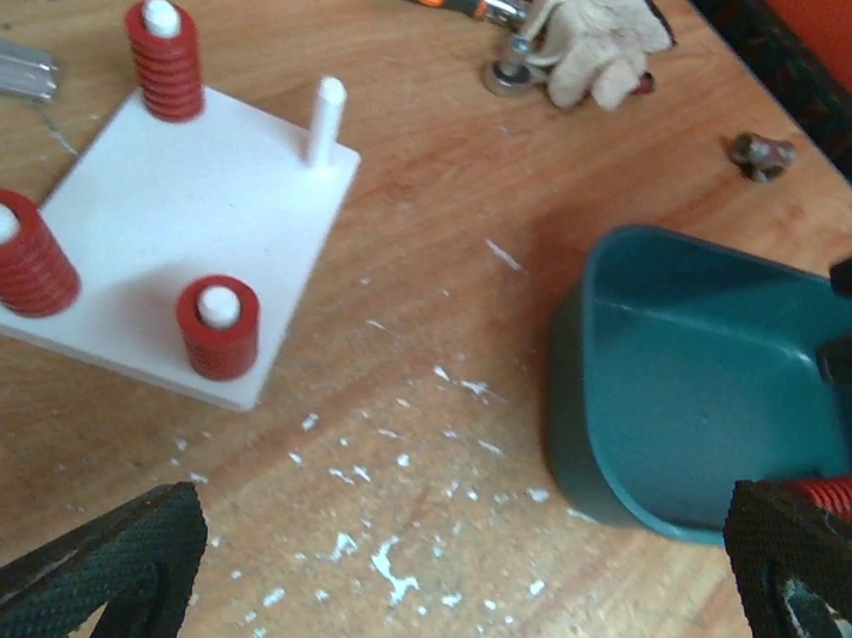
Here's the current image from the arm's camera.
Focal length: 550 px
Query: relative position of the white base plate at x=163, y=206 wrt fingertips in gripper coords
A rough figure will do.
Result: Approximately 15 centimeters to the left, 0 centimeters up and 19 centimeters forward.
Query: Along the approach axis only, how far from the fingertips to the large red spring at x=38, y=279? A rough figure will do.
Result: It's 12 centimeters.
Query: Looking at this frame, should the TCP go left to align with the large red spring at x=38, y=279? Answer yes or no.
Result: Yes
